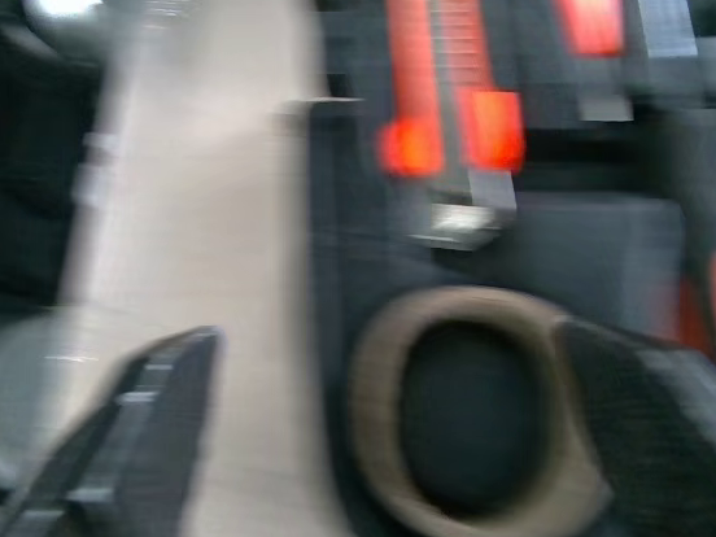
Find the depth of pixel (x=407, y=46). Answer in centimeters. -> 13.7 centimeters
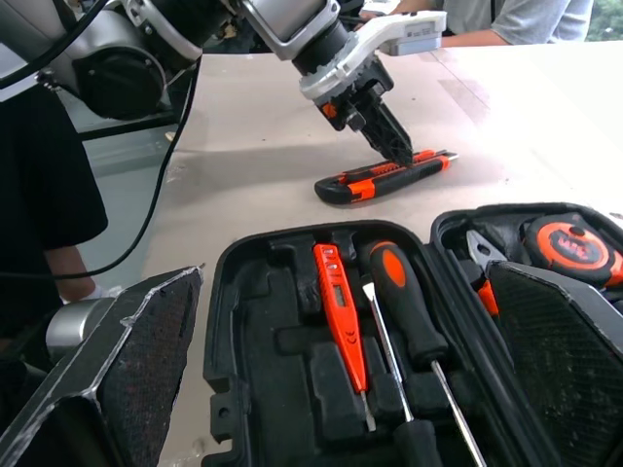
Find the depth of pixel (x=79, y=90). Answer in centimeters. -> 27.9 centimeters
